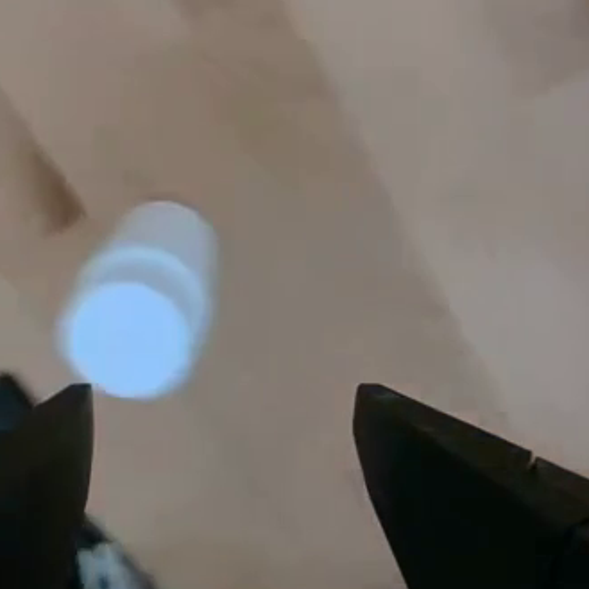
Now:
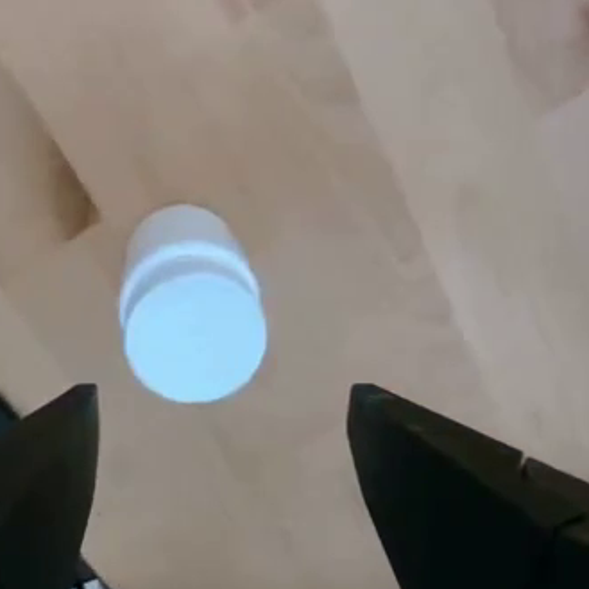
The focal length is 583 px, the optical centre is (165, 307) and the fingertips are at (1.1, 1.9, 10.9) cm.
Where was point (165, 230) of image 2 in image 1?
[132, 229]
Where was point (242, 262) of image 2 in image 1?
[195, 264]
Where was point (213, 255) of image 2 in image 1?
[156, 260]
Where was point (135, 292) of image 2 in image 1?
[85, 293]
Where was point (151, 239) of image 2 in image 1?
[121, 236]
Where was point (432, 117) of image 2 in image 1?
[414, 107]
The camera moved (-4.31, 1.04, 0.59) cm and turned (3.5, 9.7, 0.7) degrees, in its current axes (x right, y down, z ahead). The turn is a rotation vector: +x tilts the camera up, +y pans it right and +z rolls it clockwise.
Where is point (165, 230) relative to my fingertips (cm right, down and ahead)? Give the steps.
In image 1: (132, 229)
Lens distortion: small
Without the rotation = (132, 229) rotated by (-3.5, -9.7, -0.7) degrees = (31, 265)
Shift in x = 31 - 165 = -134 px
Pixels from centre = 31 - 165 = -134 px
Depth = (focal length * move right - pixels from centre * move ahead) / shift = (583 * (-4.31) - (-134) * 0.59) / (-134) = (-2512.73 - (-79.06)) / (-134) = -2433.67 / (-134) = 18.2 cm
Right of the camera = (x - centre x) * depth / focal length = (165 - 165) * 18.2 / 583 = 0.0 cm
Down from the camera = (y - centre y) * depth / focal length = (230 - 307) * 18.2 / 583 = -2.4 cm
Offset = (right, down, depth) - fingertips = (0.0, -2.4, 18.2) - (1.1, 1.9, 10.9) = (-1.1, -4.3, 7.3) cm
Between the fingers? no
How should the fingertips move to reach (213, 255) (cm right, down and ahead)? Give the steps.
In image 1: (156, 260)
Lens distortion: small
Without the rotation = (156, 260) rotated by (-3.5, -9.7, -0.7) degrees = (56, 296)
Shift in x = 56 - 213 = -157 px
Pixels from centre = 56 - 165 = -109 px
Depth = (focal length * move right - pixels from centre * move ahead) / shift = (583 * (-4.31) - (-109) * 0.59) / (-157) = (-2512.73 - (-64.31)) / (-157) = -2448.42 / (-157) = 15.6 cm
Right of the camera = (x - centre x) * depth / focal length = (213 - 165) * 15.6 / 583 = 1.3 cm
Down from the camera = (y - centre y) * depth / focal length = (255 - 307) * 15.6 / 583 = -1.4 cm
Offset = (right, down, depth) - fingertips = (1.3, -1.4, 15.6) - (1.1, 1.9, 10.9) = (0.2, -3.3, 4.7) cm
Between the fingers? no
